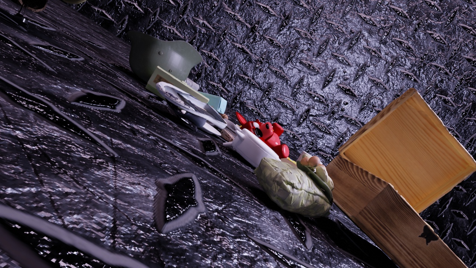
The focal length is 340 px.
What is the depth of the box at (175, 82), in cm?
107.3
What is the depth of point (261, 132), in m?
1.14
